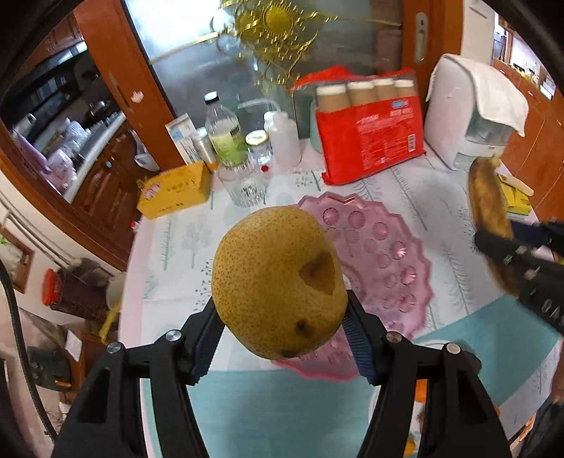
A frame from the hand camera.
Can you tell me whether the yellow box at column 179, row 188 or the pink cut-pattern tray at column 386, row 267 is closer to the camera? The pink cut-pattern tray.
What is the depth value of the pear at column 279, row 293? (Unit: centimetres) Depth: 8.0 centimetres.
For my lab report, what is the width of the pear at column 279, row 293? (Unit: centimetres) Roughly 5.9 centimetres.
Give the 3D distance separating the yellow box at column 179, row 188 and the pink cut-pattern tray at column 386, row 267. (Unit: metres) 0.451 metres or so.
